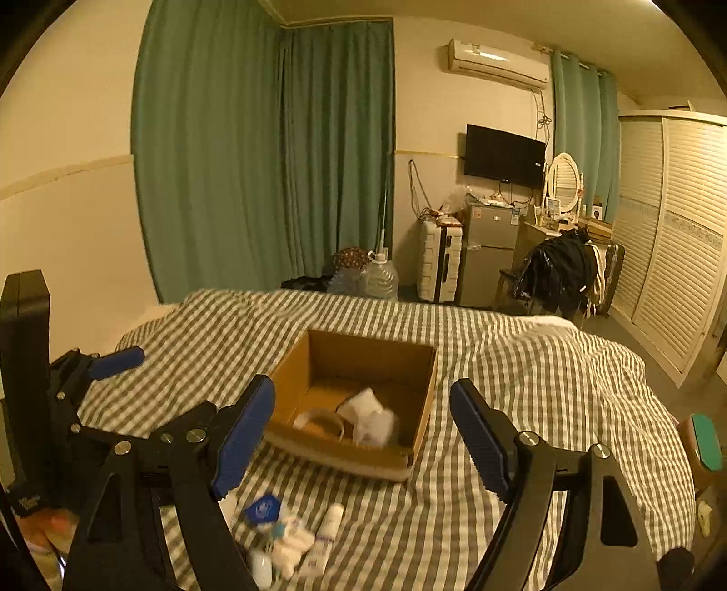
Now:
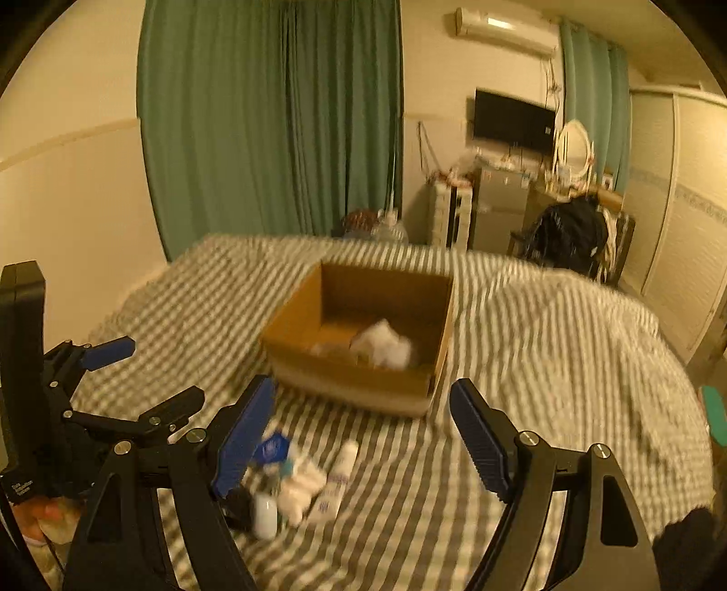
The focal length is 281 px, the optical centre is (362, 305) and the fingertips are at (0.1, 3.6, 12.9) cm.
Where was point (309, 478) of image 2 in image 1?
[299, 539]
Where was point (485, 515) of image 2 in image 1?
[453, 578]
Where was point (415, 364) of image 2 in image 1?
[396, 437]
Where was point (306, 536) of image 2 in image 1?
[297, 587]
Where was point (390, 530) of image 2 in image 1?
[370, 587]
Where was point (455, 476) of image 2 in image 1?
[430, 540]
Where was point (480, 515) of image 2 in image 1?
[448, 577]
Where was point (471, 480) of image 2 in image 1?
[443, 544]
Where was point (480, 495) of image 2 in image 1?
[450, 559]
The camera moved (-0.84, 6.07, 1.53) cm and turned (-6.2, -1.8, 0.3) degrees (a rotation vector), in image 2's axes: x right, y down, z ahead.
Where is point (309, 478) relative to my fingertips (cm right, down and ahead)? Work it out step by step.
In image 1: (299, 539)
Lens distortion: too large to triangulate
Depth ≈ 23.2 cm
Right of the camera ≈ -5.2 cm
Down from the camera ≈ 16.8 cm
Offset = (right, down, depth) - fingertips = (-5.2, 16.8, 23.2) - (0.1, 3.6, 12.9) = (-5.3, 13.2, 10.3) cm
Between the fingers? no
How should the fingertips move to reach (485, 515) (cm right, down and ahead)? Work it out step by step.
In image 1: (453, 578)
Lens distortion: too large to triangulate
Depth ≈ 15.9 cm
Right of the camera ≈ 9.6 cm
Down from the camera ≈ 16.6 cm
Offset = (right, down, depth) - fingertips = (9.6, 16.6, 15.9) - (0.1, 3.6, 12.9) = (9.5, 13.0, 3.0) cm
Between the fingers? no
